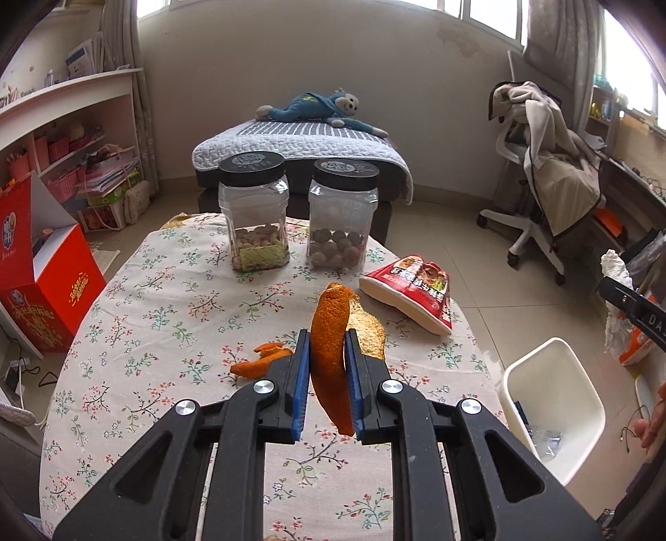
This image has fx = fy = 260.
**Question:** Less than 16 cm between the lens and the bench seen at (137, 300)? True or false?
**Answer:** False

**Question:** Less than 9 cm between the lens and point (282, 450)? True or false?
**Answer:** False

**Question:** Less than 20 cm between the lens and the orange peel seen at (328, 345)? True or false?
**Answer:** True

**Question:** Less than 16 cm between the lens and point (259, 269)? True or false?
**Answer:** False

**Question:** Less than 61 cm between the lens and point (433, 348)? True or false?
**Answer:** True

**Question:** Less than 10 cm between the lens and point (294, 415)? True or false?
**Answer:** True

